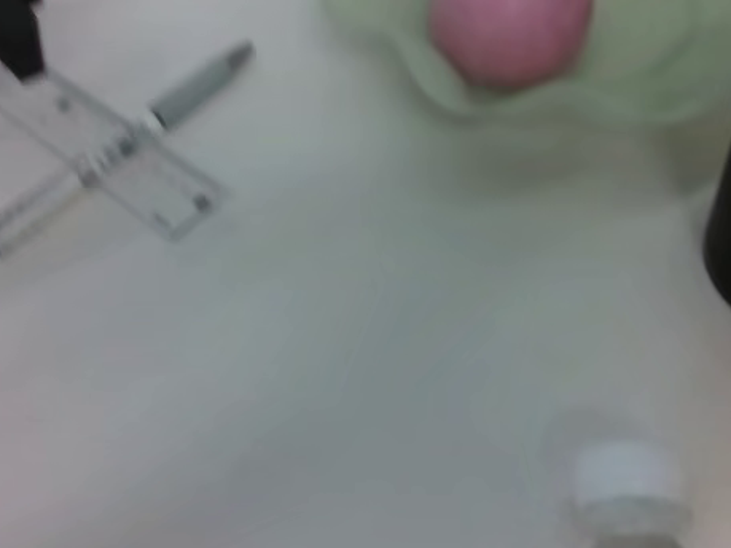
1. Find the distance between point 456,172 and the camera.
A) 38.3cm B) 26.4cm
A)
2. Checking: how far is point 698,260 from my camera right now?
A) 68.0cm B) 34.6cm
B)
3. In this picture, how far from the camera is point 3,250?
A) 26.6cm B) 39.1cm C) 57.5cm
B)
4. How far is it from point 698,260 over to point 188,370?
A) 29.1cm B) 18.9cm C) 12.3cm
B)
